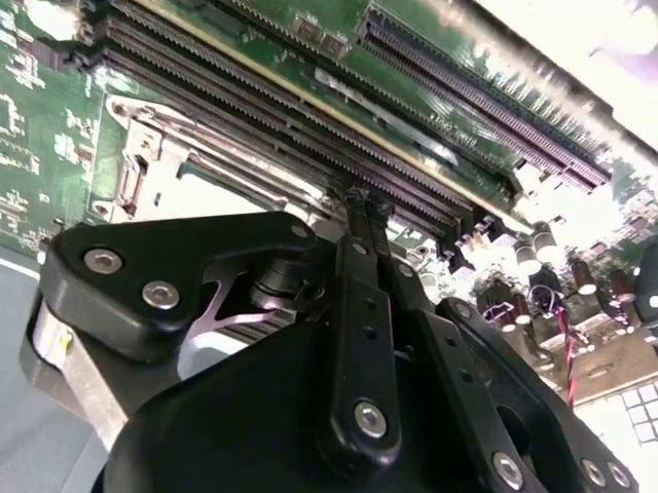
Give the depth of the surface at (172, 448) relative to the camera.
Approximately 5.2 cm
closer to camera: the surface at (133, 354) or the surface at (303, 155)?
The surface at (133, 354)
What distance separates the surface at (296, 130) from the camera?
Approximately 13.6 cm
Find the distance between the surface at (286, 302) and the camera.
Approximately 11.0 cm
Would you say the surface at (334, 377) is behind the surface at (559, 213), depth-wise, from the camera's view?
No
